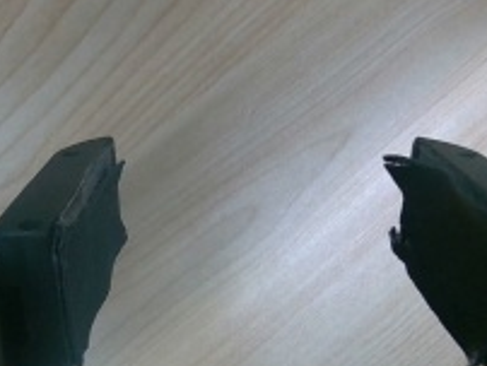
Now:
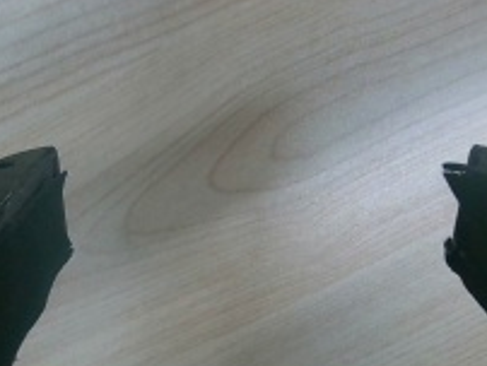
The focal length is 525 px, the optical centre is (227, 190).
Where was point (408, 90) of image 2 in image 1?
[139, 297]
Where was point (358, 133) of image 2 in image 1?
[106, 341]
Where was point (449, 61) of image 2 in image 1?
[166, 266]
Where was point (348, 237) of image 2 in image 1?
out of view
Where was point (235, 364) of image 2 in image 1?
out of view
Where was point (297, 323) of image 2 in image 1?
out of view
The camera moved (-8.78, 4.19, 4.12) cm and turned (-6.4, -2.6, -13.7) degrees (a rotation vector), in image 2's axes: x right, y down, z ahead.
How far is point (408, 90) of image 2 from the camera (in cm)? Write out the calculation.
In image 1: (139, 297)
Lens distortion: small
With the camera's turn undone = (139, 297) rotated by (6.4, 2.6, 13.7) degrees = (149, 217)
Shift in x = 149 - 408 = -259 px
Pixels from centre = 149 - 227 = -78 px
Depth = (focal length * move right - pixels from centre * move ahead) / shift = (525 * (-8.78) - (-78) * 4.12) / (-259) = (-4609.5 - (-321.36)) / (-259) = -4288.14 / (-259) = 16.6 cm
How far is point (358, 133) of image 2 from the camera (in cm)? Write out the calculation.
In image 1: (106, 341)
Lens distortion: small
With the camera's turn undone = (106, 341) rotated by (6.4, 2.6, 13.7) degrees = (109, 250)
Shift in x = 109 - 358 = -249 px
Pixels from centre = 109 - 227 = -118 px
Depth = (focal length * move right - pixels from centre * move ahead) / shift = (525 * (-8.78) - (-118) * 4.12) / (-249) = (-4609.5 - (-486.16)) / (-249) = -4123.34 / (-249) = 16.6 cm
